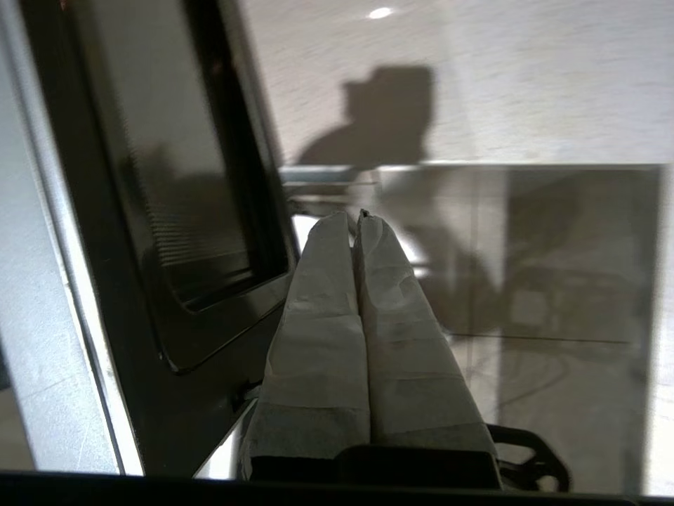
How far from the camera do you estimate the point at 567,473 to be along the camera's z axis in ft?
1.31

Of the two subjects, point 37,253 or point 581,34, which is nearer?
point 37,253

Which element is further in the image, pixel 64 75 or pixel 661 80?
pixel 661 80

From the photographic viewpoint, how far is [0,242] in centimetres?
17.8

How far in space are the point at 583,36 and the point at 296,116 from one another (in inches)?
8.69

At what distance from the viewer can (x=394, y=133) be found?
14.44 inches

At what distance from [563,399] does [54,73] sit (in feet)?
1.39

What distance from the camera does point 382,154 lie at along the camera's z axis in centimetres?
37.0

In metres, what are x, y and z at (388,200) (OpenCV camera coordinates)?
(0.042, -0.043, 0.378)

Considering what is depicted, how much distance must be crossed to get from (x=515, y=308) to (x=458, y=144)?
14.1 centimetres

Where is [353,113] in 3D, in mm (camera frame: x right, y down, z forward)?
(13, -113, 368)

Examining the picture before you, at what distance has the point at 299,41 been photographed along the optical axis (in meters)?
0.37

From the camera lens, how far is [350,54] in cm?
36.3

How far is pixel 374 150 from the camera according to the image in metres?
0.37

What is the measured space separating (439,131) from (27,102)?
0.928ft

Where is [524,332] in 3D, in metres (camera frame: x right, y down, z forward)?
(0.152, 0.065, 0.380)

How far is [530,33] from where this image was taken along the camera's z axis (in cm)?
34.6

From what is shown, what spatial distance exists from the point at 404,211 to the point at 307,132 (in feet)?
0.34

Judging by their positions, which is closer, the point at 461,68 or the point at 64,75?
the point at 64,75

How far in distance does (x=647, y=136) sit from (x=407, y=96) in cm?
17.6

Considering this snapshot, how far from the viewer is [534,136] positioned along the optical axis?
1.163ft
